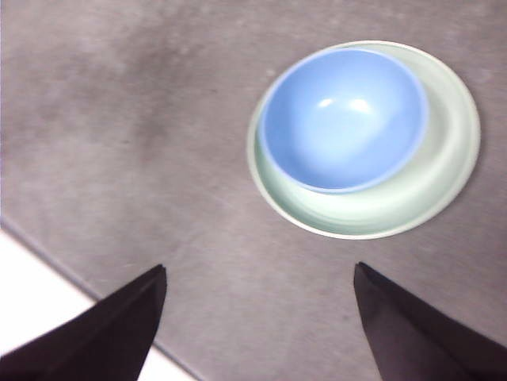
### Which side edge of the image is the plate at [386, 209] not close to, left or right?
left

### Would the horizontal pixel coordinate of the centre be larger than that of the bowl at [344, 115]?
no

